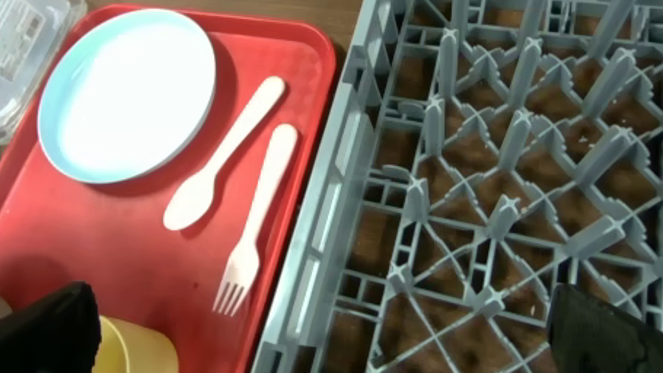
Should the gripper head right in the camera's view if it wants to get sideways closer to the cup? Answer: No.
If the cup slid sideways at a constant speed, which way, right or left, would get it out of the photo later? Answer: Right.
